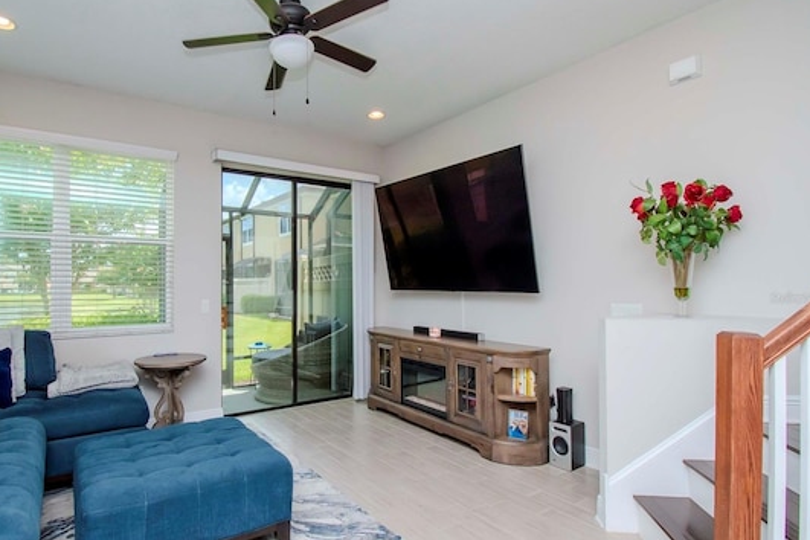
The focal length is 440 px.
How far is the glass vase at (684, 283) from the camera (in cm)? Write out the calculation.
Edges: (687, 251), (680, 316)
Actual size ≈ 37.3 cm
Apparent size = √((687 - 680)² + (316 - 251)²) = 65 px
Depth = focal length · actual size / apparent size = 440 · 37.3 / 65 = 252.5 cm
